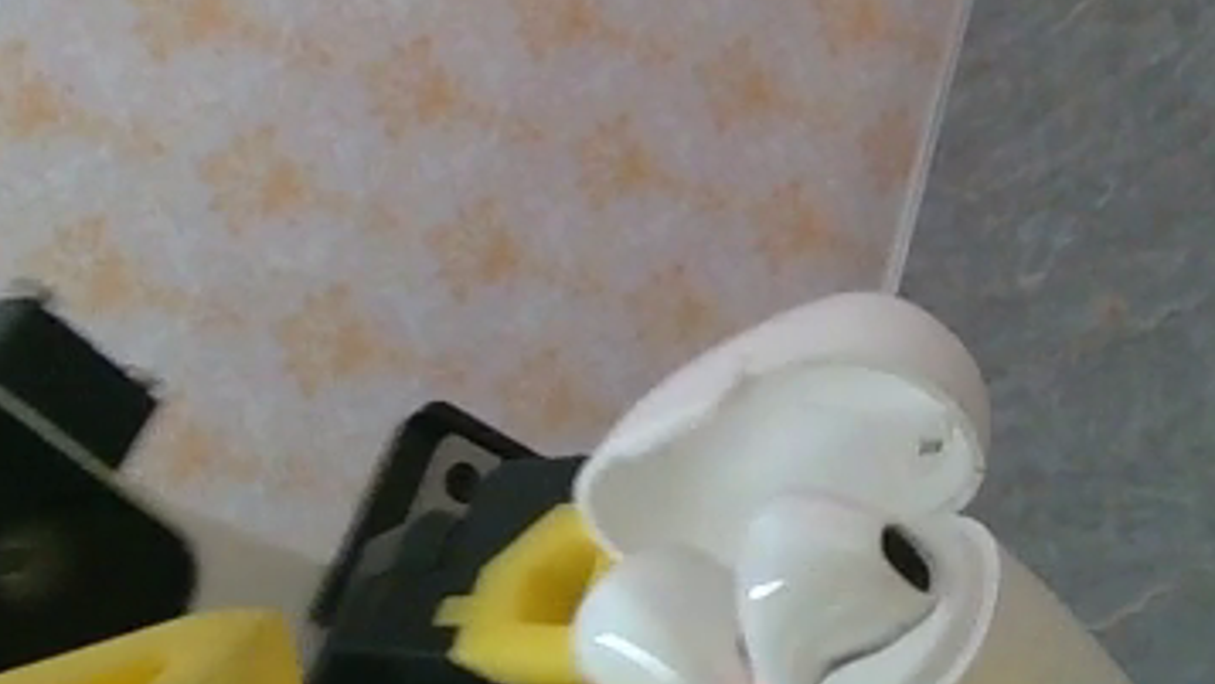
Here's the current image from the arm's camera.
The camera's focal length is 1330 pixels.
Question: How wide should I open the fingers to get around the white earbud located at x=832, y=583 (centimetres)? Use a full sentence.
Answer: The true width of the white earbud located at x=832, y=583 is 1.4 cm.

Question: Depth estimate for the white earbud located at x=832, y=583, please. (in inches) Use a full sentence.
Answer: The white earbud located at x=832, y=583 sits 3.9 in from the camera.

